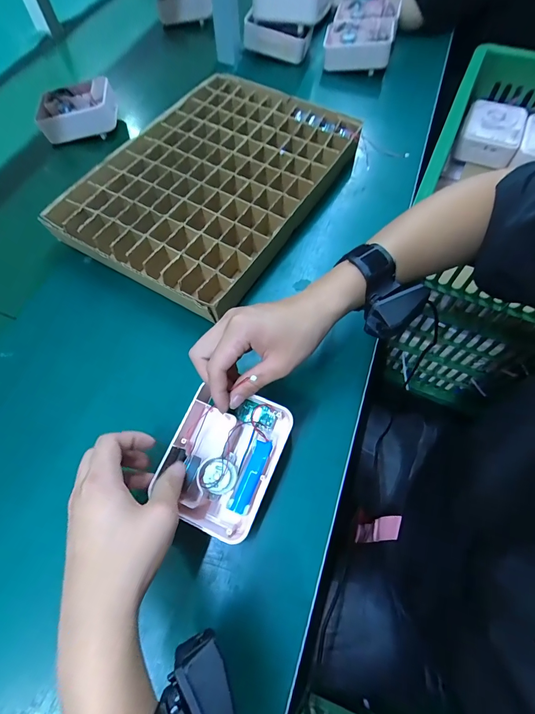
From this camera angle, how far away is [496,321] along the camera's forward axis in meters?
0.511

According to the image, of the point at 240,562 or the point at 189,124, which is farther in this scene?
the point at 189,124

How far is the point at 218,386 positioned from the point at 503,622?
0.879 feet

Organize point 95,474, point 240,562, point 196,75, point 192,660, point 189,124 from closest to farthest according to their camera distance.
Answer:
point 192,660, point 95,474, point 240,562, point 189,124, point 196,75

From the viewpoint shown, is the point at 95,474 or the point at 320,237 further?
the point at 320,237

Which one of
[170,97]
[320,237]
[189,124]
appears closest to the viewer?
[320,237]

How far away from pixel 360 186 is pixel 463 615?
0.570m

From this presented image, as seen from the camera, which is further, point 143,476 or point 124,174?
point 124,174

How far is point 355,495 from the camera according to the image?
20.19 inches

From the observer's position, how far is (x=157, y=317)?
0.449 meters

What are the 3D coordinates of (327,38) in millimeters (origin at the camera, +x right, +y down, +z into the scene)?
(114, -610, 657)

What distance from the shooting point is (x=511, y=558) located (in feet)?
0.790

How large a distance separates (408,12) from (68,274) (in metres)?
0.926

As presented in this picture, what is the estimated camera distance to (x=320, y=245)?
0.483m

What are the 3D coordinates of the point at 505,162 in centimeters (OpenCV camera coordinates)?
(42.7, -34.8, 61.5)

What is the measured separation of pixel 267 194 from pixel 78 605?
49.0cm

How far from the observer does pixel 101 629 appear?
19.6cm

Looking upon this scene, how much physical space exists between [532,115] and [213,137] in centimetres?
56.9

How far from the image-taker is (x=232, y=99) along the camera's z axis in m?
0.579

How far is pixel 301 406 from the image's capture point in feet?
1.288

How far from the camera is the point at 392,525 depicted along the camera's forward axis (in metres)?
0.466

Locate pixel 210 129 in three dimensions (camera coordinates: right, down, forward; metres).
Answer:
(-0.091, -0.364, 0.550)

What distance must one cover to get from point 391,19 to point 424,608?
0.940 meters
